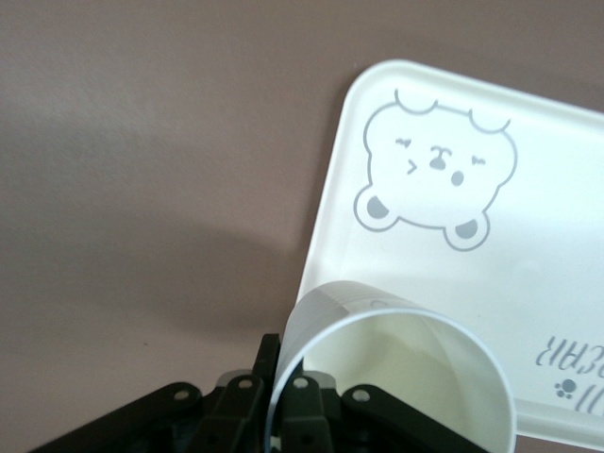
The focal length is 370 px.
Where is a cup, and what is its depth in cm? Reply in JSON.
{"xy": [355, 332], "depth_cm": 19.3}
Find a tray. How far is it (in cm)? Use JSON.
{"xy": [462, 207], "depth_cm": 24.1}
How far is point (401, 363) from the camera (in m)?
0.183
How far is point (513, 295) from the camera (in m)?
0.252
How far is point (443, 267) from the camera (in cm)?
24.7
